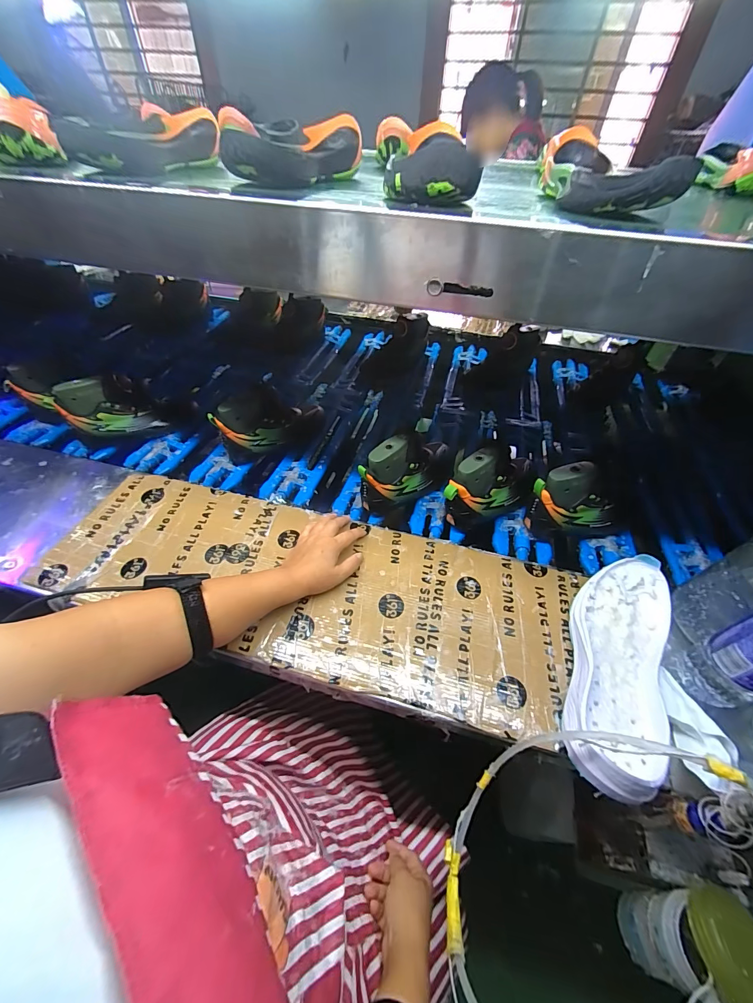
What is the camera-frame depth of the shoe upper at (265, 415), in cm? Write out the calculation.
Edges: (207, 416), (323, 416)
Real size parallel to the image plane ≈ 22.8 cm
Size in pixels = 323 - 207 = 116 px
Focal length ≈ 360 px
Depth = focal length · real size / size in pixels = 360 · 22.8 / 116 = 70.8 cm
